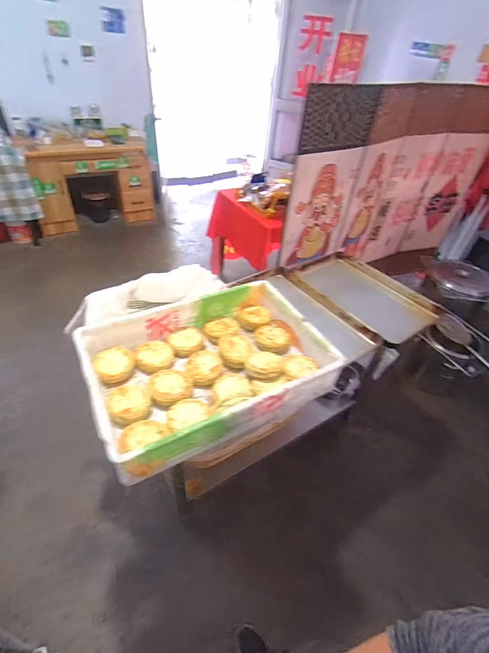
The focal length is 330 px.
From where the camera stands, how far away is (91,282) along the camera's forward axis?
2.445 meters

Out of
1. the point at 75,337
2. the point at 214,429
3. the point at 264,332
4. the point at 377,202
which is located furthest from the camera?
the point at 377,202

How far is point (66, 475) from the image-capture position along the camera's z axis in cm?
165.4

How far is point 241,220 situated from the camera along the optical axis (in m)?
2.389

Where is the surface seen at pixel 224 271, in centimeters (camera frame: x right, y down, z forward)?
(-17.4, -47.5, 287.4)

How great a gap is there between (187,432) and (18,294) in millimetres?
2154

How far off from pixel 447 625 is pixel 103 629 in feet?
4.556

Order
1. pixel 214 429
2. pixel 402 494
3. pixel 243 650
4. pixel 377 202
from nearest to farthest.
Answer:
pixel 214 429 → pixel 243 650 → pixel 402 494 → pixel 377 202

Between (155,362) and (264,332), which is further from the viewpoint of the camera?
(264,332)

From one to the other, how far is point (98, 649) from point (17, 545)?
1.942 feet

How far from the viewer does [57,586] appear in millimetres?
1323

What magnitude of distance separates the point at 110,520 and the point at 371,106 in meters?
2.369

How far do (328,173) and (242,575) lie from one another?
6.494 feet

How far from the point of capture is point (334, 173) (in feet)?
5.510

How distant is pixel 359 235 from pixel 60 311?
80.91 inches

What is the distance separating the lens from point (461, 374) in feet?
6.303

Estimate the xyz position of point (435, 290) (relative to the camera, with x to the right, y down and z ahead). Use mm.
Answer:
(1355, -257, 2336)

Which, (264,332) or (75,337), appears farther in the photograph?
(264,332)

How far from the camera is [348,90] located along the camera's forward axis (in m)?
1.504

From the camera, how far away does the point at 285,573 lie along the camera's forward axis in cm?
153.3

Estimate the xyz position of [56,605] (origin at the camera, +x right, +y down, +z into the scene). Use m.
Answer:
(-0.717, 1.059, 1.240)

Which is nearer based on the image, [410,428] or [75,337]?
[75,337]

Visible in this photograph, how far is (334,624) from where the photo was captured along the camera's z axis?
4.565ft
